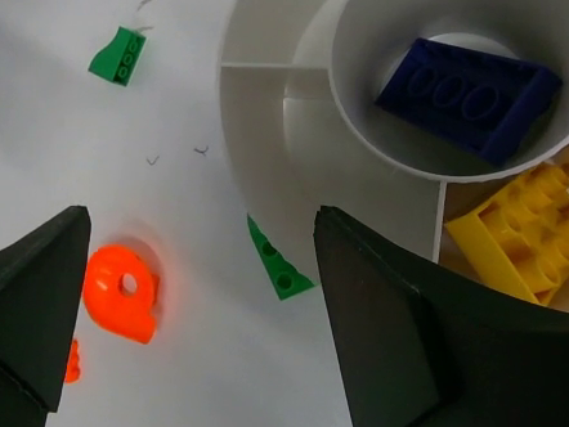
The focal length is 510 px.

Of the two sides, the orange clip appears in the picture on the left.
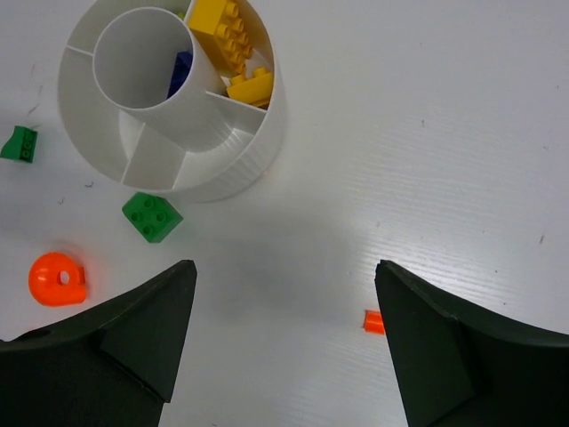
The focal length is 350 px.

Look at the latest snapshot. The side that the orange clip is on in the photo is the left.
